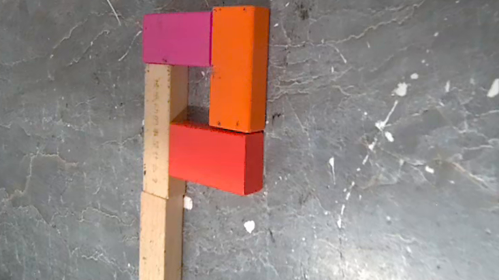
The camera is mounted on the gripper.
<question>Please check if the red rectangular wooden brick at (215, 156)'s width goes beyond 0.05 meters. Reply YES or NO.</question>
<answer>NO</answer>
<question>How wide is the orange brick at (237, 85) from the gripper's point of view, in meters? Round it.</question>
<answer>0.03 meters</answer>
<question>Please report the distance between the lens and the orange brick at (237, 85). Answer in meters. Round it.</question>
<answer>0.24 meters</answer>
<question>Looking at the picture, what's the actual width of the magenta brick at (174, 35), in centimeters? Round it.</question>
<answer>3 centimeters</answer>
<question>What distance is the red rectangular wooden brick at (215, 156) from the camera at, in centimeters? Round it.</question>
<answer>25 centimeters</answer>
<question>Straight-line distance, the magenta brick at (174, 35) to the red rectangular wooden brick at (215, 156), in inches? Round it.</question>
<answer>3 inches</answer>
